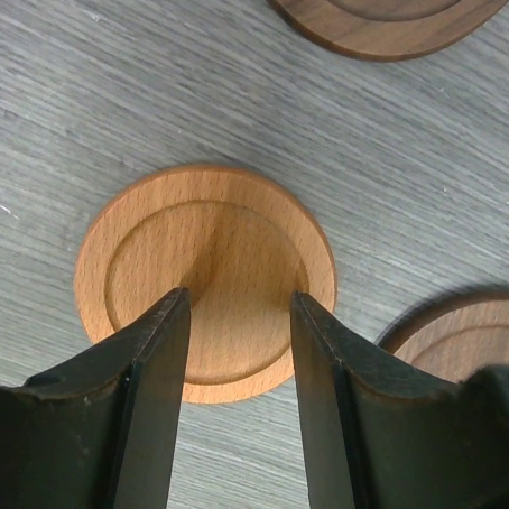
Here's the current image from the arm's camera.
### In this photo, with respect to the pale orange coaster at pixel [219, 232], does the darker brown coaster at pixel [363, 17] appear left or right?
[A] right [B] left
[A] right

### From what you can see on screen, is the darker brown coaster at pixel [363, 17] up or down from the pale orange coaster at pixel [219, 232]?
[A] down [B] up
[B] up

